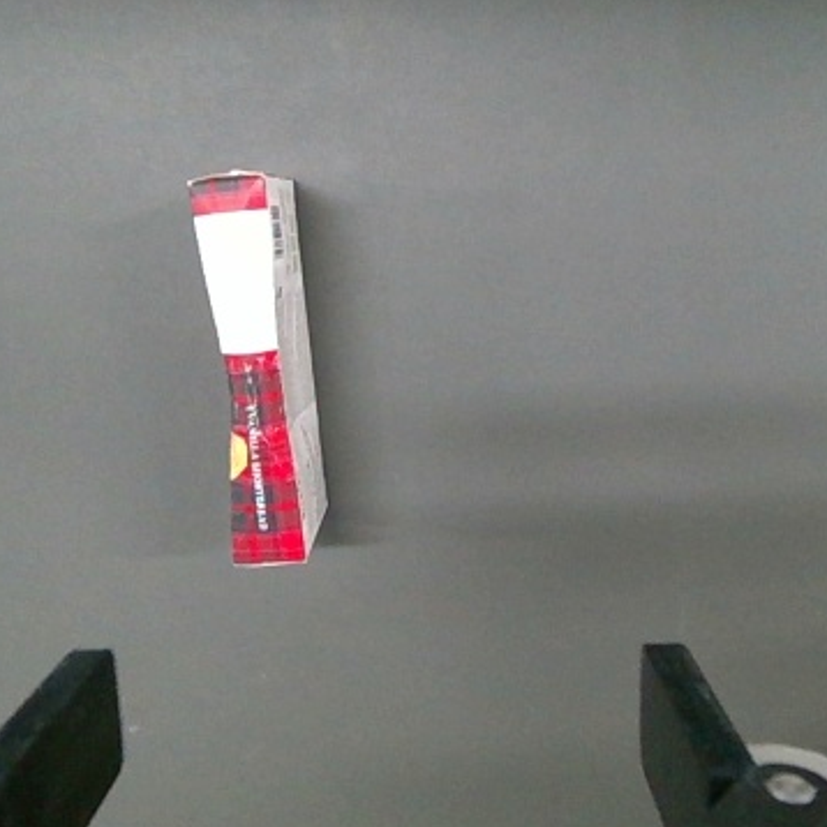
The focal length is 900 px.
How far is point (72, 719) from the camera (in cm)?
12.3
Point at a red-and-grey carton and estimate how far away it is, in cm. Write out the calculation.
Pixel: (257, 370)
Endpoints: (239, 171), (283, 565)
Apparent size = √((283 − 239)² + (565 − 171)²) = 396 px
Physical size ≈ 21.6 cm
Depth = focal length × physical size / apparent size = 900 × 21.6 / 396 = 49.1 cm
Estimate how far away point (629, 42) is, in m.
0.496
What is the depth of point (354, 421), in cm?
53.9
